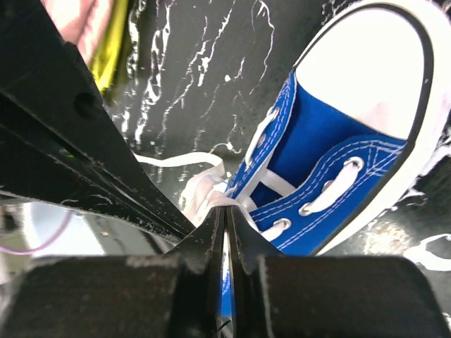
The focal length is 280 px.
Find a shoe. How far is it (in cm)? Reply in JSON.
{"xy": [348, 134], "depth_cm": 13.5}
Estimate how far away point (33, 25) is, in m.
0.07
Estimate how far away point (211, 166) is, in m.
0.26
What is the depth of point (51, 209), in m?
0.65
